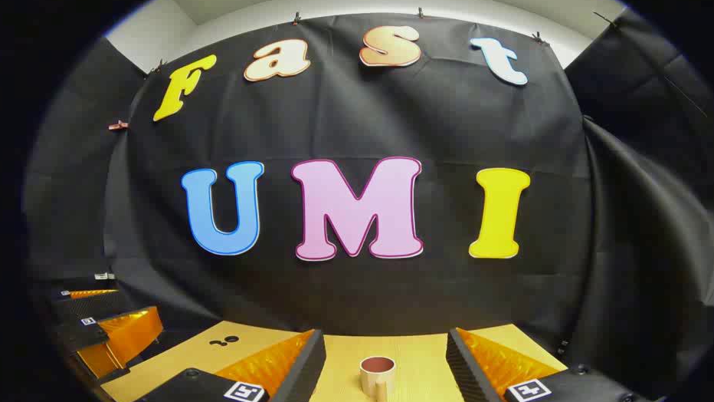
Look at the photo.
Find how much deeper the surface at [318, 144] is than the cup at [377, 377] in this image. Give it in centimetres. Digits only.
31.9
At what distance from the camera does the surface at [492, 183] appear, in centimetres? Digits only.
63.6
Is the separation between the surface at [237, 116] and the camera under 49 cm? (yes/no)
no
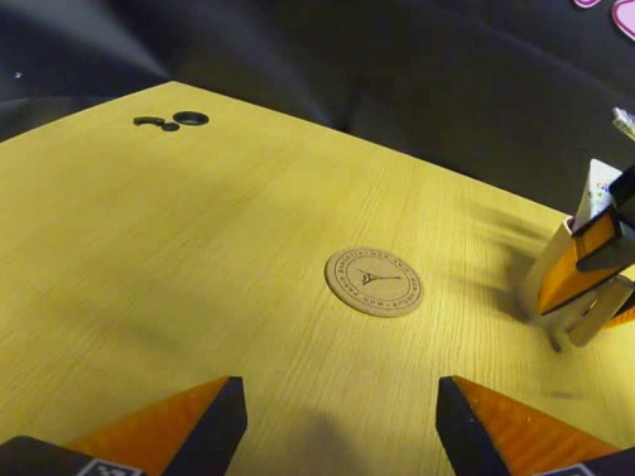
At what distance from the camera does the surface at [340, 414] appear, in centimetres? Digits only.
22.3
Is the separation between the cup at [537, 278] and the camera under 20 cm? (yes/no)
no
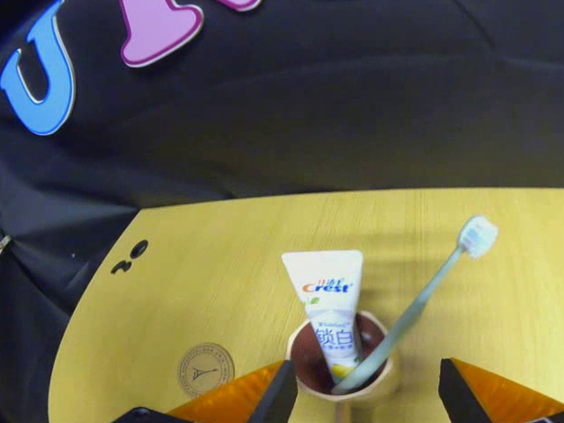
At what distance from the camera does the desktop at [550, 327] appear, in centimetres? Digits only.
17.0
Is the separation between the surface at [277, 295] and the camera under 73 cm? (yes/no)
yes
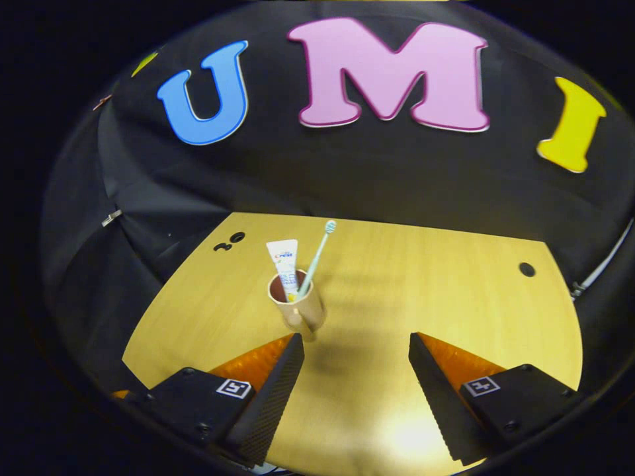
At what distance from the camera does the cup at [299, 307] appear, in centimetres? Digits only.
30.1
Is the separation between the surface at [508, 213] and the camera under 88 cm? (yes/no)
yes
